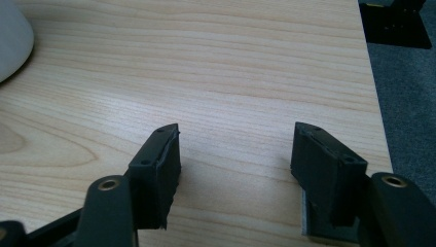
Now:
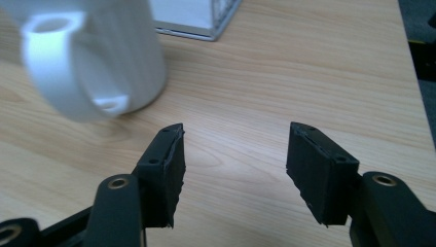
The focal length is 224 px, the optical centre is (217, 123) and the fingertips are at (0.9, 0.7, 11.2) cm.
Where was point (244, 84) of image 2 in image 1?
[145, 47]
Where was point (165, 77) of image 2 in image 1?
[31, 45]
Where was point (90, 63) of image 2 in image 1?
out of view
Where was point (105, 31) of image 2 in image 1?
out of view
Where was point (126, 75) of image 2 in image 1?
out of view
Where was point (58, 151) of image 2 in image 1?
out of view
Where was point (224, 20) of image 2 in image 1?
out of view
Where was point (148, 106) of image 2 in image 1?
[3, 86]
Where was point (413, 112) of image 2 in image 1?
[357, 67]
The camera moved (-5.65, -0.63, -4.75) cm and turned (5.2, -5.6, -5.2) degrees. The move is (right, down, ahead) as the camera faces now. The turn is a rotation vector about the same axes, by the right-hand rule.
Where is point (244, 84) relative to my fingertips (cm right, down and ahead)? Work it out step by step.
Match in image 1: (145, 47)
Lens distortion: small
Without the rotation = (145, 47) rotated by (-5.2, 5.6, 5.2) degrees = (176, 66)
Shift in x = 176 − 244 = -68 px
Pixels from centre = 176 − 217 = -41 px
Depth = (focal length × move right − pixels from centre × move ahead) / shift = (224 × (-5.65) − (-41) × (-4.75)) / (-68) = (-1265.6 − 194.75) / (-68) = -1460.35 / (-68) = 21.5 cm
Right of the camera = (x − centre x) × depth / focal length = (244 − 217) × 21.5 / 224 = 2.6 cm
Down from the camera = (y − centre y) × depth / focal length = (84 − 123) × 21.5 / 224 = -3.7 cm
From the fingertips = (right, down, depth) − fingertips = (2.6, -3.7, 21.5) − (0.9, 0.7, 11.2) = (1.7, -4.4, 10.3) cm
If I closed now, would that point be between the fingertips? no
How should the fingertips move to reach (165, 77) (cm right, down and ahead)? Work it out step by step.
Match in image 1: (31, 45)
Lens distortion: small
Without the rotation = (31, 45) rotated by (-5.2, 5.6, 5.2) degrees = (76, 58)
Shift in x = 76 − 165 = -89 px
Pixels from centre = 76 − 217 = -141 px
Depth = (focal length × move right − pixels from centre × move ahead) / shift = (224 × (-5.65) − (-141) × (-4.75)) / (-89) = (-1265.6 − 669.75) / (-89) = -1935.35 / (-89) = 21.7 cm
Right of the camera = (x − centre x) × depth / focal length = (165 − 217) × 21.7 / 224 = -5.0 cm
Down from the camera = (y − centre y) × depth / focal length = (77 − 123) × 21.7 / 224 = -4.5 cm
From the fingertips = (right, down, depth) − fingertips = (-5.0, -4.5, 21.7) − (0.9, 0.7, 11.2) = (-5.9, -5.2, 10.5) cm
If I closed now, would that point be between the fingertips? no
